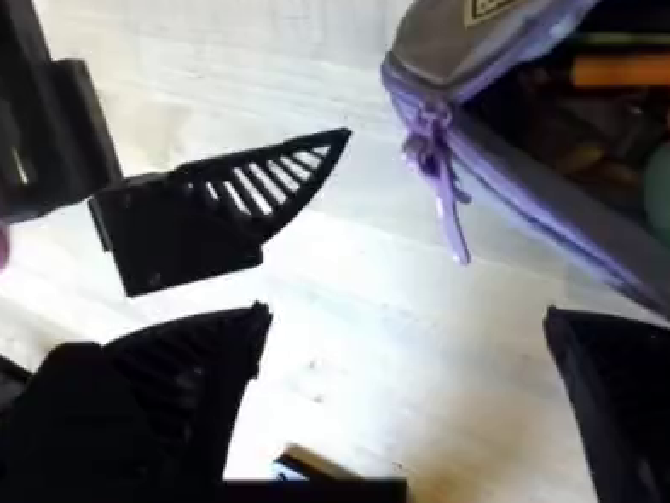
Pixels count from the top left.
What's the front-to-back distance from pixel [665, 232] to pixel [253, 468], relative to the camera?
0.328 metres.
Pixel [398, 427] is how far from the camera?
0.399 metres.
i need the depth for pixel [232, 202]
0.262 metres.
